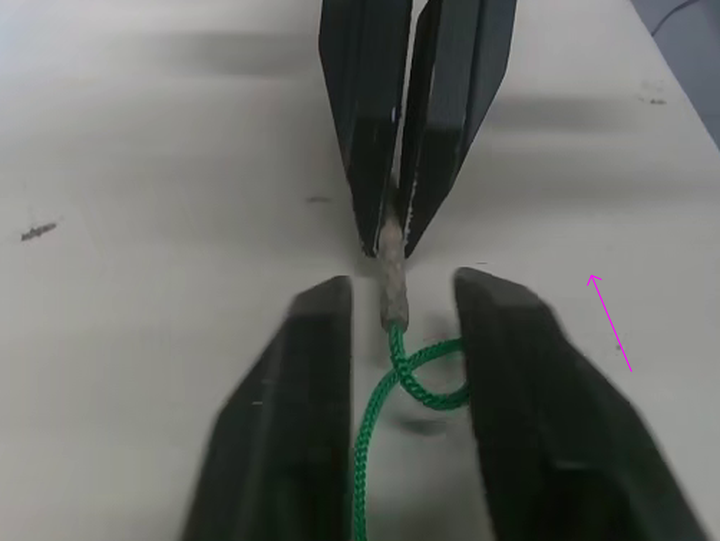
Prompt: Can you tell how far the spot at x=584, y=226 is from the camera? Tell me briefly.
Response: Its depth is about 12.7 centimetres.

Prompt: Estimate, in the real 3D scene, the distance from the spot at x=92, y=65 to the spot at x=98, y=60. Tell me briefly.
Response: ~0.2 centimetres

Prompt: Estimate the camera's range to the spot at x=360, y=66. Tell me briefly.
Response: Approximately 9.6 centimetres.

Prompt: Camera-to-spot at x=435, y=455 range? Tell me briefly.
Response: I'd estimate 9.5 centimetres.

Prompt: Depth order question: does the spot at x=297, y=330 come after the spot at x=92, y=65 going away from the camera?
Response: No.

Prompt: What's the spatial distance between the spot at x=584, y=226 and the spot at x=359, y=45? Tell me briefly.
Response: About 6.6 centimetres, straight-line.

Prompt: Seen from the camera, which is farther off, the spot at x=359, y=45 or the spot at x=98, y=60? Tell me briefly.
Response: My answer is the spot at x=98, y=60.

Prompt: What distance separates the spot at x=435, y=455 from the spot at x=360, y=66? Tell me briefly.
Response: 6.7 centimetres or so.

